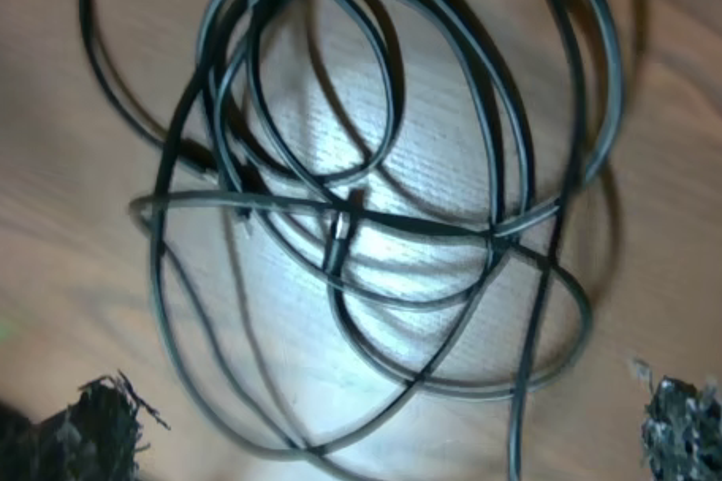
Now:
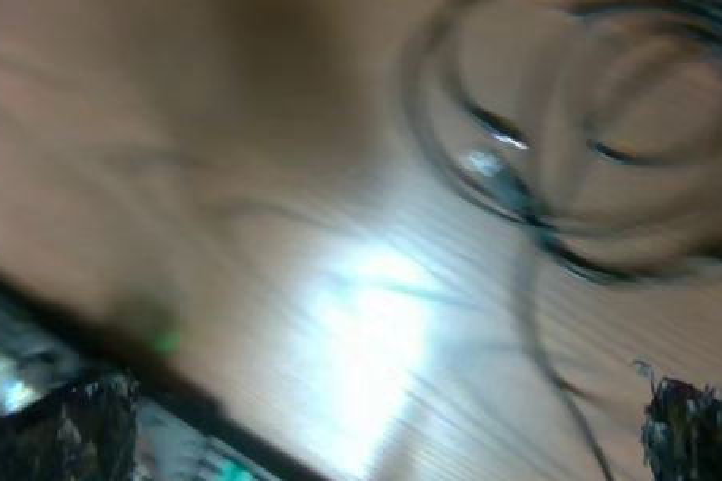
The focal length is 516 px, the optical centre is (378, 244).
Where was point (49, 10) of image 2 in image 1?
out of view
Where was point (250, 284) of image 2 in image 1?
[0, 299]
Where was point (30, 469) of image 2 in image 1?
on the gripper
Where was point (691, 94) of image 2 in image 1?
[413, 40]
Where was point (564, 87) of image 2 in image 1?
[246, 41]
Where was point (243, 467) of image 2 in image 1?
hidden
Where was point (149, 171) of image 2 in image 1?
out of view
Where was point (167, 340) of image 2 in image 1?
out of view
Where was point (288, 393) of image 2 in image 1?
hidden
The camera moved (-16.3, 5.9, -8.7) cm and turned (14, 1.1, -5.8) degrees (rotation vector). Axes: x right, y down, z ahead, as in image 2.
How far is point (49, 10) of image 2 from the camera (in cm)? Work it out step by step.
In image 1: out of view, so can't triangulate
Depth ≈ 40.1 cm
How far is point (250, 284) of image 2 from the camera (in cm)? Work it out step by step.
In image 1: (0, 299)
Lens distortion: small
Without the rotation = (0, 299) rotated by (-14, -1.1, 5.8) degrees = (-45, 391)
Shift in x = -45 - 250 = -295 px
Pixels from centre = -45 - 378 = -423 px
Depth = (focal length × move right - pixels from centre × move ahead) / shift = (516 × (-16.3) - (-423) × (-8.7)) / (-295) = (-8410.8 - 3680.1) / (-295) = -12090.9 / (-295) = 41.0 cm
